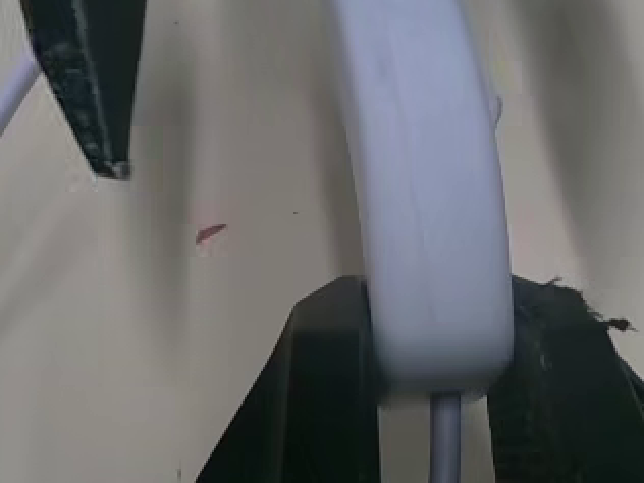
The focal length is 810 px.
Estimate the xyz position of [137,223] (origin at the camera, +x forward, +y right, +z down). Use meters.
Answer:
(0.171, -0.039, -0.004)

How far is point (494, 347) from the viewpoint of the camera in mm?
72

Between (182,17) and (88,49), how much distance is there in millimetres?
107

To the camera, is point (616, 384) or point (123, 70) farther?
point (123, 70)

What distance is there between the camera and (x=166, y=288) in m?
0.162

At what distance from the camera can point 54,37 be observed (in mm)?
90

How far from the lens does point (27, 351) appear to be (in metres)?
0.165

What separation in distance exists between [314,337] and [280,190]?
0.295 feet

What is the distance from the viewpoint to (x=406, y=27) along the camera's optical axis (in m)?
0.079

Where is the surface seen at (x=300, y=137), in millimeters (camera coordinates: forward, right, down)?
(172, -4, -22)

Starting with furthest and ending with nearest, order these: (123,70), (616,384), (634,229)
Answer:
(634,229), (123,70), (616,384)

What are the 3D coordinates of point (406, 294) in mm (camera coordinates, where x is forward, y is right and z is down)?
(72, 8, 5)

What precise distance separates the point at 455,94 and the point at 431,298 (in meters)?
0.020

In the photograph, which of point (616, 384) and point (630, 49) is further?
point (630, 49)

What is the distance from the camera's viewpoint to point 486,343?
72mm

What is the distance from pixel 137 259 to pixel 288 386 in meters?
0.099

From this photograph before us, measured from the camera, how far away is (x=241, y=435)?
0.237ft

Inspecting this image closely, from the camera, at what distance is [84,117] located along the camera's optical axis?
9.6 centimetres

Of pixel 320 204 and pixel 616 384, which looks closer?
pixel 616 384

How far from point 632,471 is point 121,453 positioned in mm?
108

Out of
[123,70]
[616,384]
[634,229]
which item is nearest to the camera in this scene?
[616,384]

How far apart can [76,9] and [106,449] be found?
9.0 cm

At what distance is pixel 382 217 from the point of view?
0.074m
